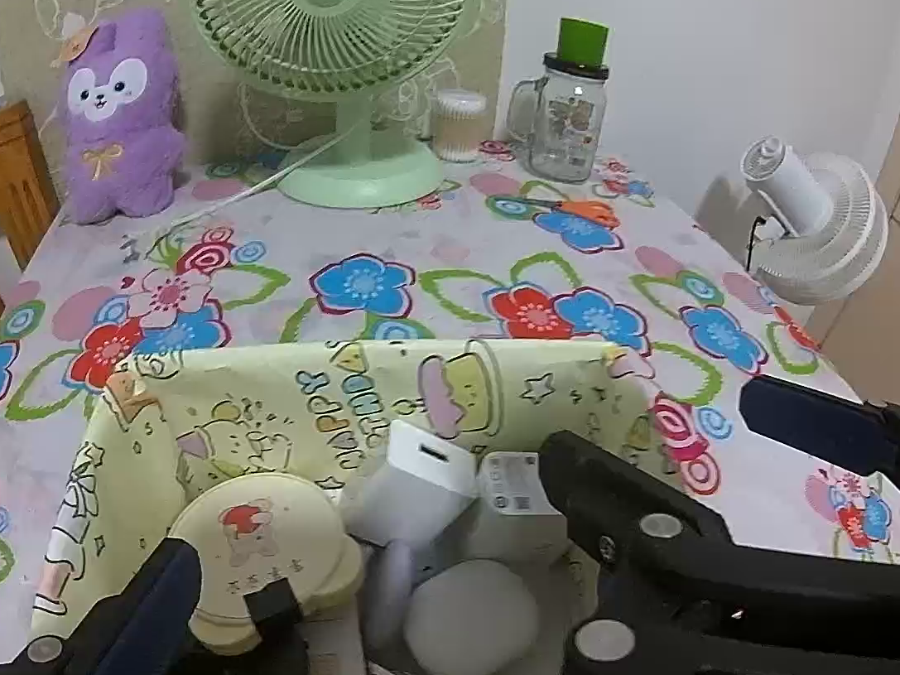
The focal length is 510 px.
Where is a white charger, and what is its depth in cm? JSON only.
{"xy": [424, 482], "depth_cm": 18.3}
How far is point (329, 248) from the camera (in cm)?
40.4
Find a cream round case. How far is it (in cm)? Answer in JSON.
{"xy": [258, 531], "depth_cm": 18.9}
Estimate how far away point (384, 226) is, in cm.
42.9
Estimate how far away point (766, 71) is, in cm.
55.4
